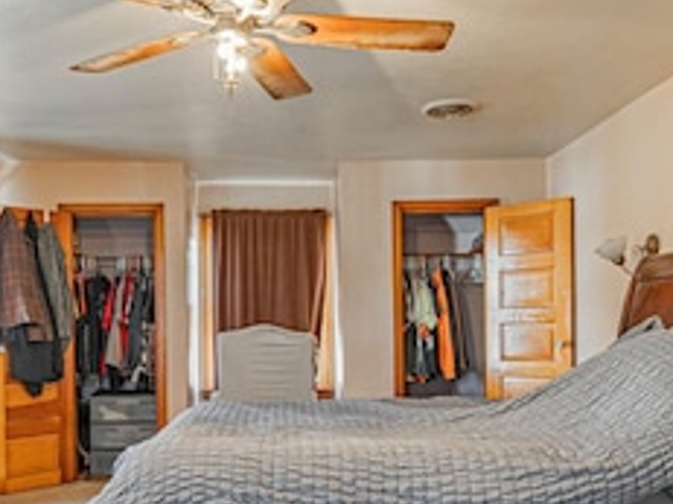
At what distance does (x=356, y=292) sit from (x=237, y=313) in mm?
1093

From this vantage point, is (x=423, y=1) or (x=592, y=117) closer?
(x=423, y=1)

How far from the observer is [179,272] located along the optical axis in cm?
525

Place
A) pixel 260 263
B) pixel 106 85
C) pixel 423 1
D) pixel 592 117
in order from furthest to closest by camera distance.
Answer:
pixel 260 263 > pixel 592 117 > pixel 106 85 > pixel 423 1

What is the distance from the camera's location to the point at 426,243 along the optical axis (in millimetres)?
6320

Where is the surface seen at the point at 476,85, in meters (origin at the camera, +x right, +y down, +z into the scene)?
(0.64, -0.76, 3.82)

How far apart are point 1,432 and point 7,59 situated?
250 centimetres

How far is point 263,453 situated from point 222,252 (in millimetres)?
3957

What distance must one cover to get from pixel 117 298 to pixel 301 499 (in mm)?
3811

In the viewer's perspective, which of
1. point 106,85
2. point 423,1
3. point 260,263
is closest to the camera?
point 423,1

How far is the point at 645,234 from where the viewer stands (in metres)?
3.95

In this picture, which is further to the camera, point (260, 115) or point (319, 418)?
point (260, 115)

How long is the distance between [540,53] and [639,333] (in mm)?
1263

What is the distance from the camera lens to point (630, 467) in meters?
2.01

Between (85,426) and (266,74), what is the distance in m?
3.53

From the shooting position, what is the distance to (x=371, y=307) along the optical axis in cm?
538

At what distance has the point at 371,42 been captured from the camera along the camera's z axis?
2510mm

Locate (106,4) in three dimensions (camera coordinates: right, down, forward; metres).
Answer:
(-0.80, -0.83, 2.72)

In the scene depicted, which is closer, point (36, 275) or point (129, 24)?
point (129, 24)

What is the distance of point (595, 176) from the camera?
4.63m

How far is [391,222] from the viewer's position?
5461 mm

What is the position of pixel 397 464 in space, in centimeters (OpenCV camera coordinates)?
(16, 59, 208)

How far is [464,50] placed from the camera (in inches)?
132
